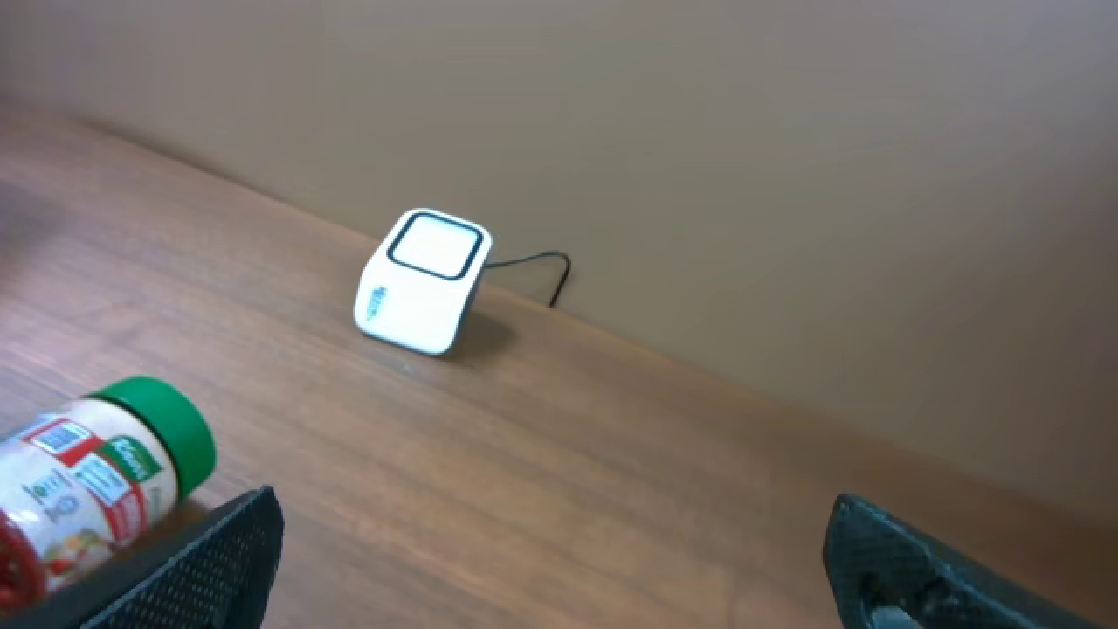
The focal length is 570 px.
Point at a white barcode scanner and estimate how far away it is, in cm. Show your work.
Position in the image: (421, 278)
Opposite edges: (369, 262), (472, 296)
Span in pixels = sqrt((472 - 369)^2 + (296 - 262)^2) = 108 px
True span ≈ 9.2 cm
Distance from the camera = focal length * true span / span in pixels = 570 * 9.2 / 108 = 48.6 cm
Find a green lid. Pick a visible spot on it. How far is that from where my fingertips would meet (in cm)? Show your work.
Where the fingertips would meet: at (552, 521), depth ≈ 9.5 cm
Green lid: at (142, 393), depth ≈ 26.3 cm
Ahead = object depth - fingertip depth = 26.3 - 9.5 = 16.8 cm
Right of the fingertips ≈ -19.3 cm
Down from the fingertips ≈ 0.3 cm
Distance = sqrt(ahead^2 + right^2 + down^2) = sqrt(16.8^2 + (-19.3)^2 + 0.3^2) = 25.6 cm
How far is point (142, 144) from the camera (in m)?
0.739
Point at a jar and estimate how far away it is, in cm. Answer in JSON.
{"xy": [114, 455], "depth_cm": 23.6}
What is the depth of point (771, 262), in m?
0.578
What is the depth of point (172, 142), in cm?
72.7
